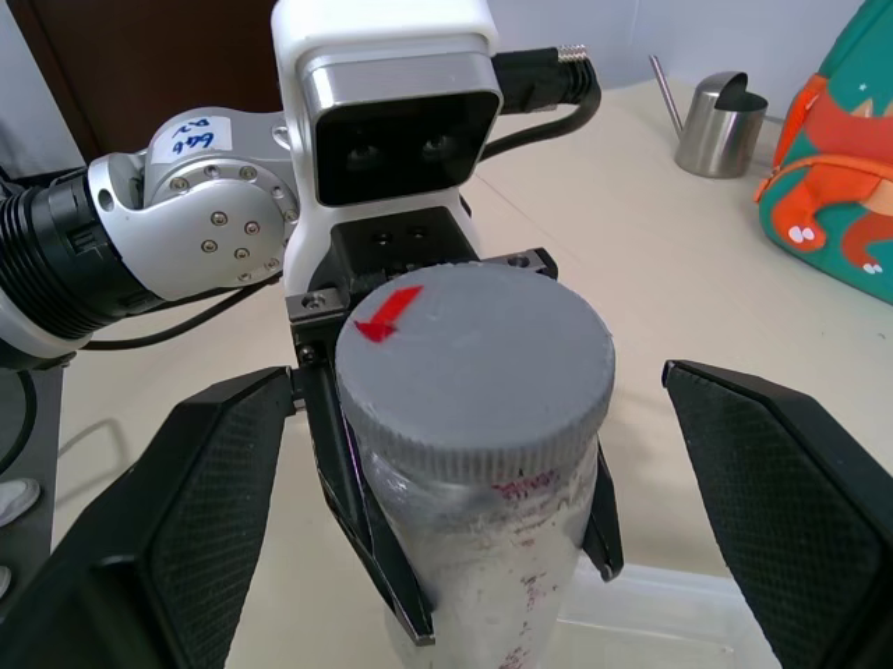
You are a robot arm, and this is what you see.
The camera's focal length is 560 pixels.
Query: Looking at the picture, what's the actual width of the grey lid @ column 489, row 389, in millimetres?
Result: 42
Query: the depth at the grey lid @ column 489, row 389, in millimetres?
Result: 81
